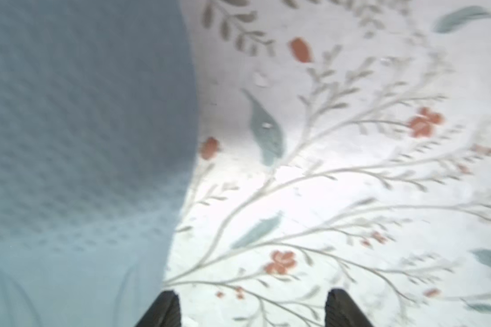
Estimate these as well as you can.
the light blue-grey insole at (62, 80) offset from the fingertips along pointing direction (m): 0.035
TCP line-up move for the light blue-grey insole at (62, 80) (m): 0.066 left, 0.059 up
